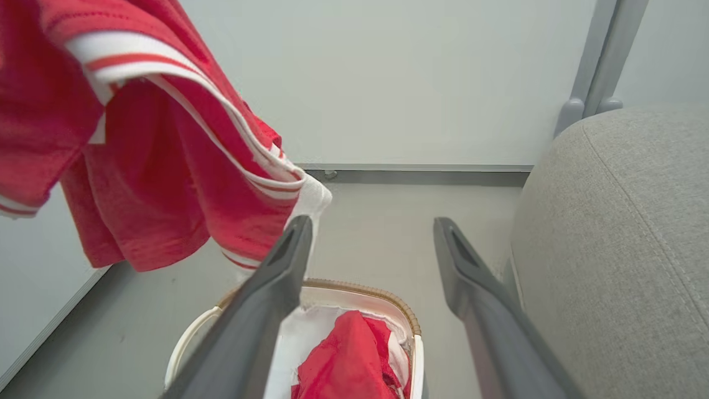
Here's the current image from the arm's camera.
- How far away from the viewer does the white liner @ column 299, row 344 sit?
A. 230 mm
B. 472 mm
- B
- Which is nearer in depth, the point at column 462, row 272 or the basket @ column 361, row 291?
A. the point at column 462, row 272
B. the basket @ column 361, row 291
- A
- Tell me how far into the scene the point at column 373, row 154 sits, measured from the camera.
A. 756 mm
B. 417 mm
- A
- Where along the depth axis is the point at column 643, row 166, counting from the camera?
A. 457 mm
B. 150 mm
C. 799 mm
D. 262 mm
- D
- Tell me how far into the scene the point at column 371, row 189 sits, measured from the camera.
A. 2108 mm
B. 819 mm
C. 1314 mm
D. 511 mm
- B
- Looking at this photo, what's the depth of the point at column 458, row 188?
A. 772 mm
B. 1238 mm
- A
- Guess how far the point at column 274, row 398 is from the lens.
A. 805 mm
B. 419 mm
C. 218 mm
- B
